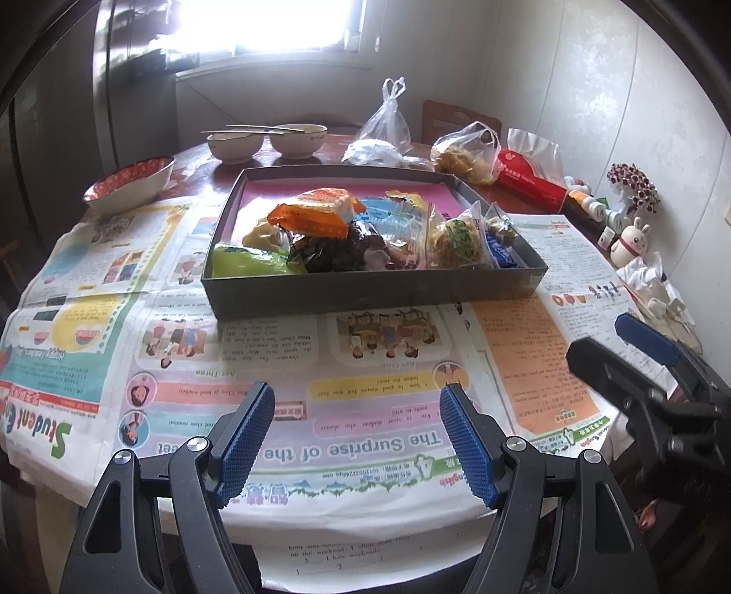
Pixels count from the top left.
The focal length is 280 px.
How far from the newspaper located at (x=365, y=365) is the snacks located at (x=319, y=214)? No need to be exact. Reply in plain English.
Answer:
The distance from the snacks located at (x=319, y=214) to the newspaper located at (x=365, y=365) is 103 mm.
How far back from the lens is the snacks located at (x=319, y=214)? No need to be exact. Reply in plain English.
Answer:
The camera depth at the snacks located at (x=319, y=214) is 173 mm.
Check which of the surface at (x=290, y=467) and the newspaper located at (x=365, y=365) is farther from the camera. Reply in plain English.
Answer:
Seen from the camera, of the surface at (x=290, y=467) and the newspaper located at (x=365, y=365) the further one is the newspaper located at (x=365, y=365).
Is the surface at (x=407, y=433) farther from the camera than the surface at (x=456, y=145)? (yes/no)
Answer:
no
